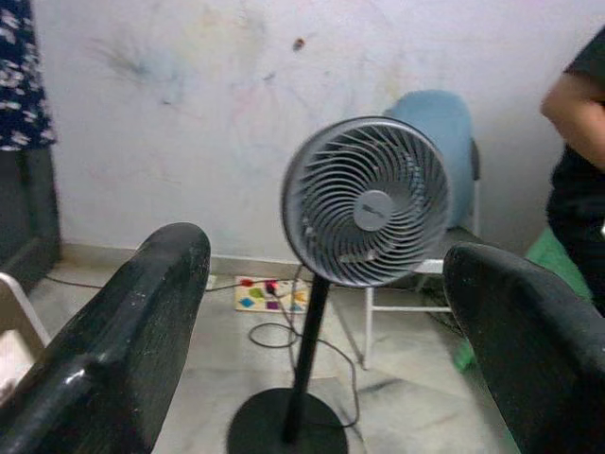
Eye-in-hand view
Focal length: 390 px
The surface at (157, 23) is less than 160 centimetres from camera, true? yep
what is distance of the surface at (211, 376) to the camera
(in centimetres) Close to 101.0 centimetres.
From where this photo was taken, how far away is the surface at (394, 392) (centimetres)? 106.9 centimetres, roughly.
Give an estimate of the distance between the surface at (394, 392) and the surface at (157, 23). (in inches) approx 48.6 inches
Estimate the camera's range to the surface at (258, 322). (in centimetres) Close to 123.2 centimetres.
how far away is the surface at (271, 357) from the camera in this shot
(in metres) About 1.110 metres.
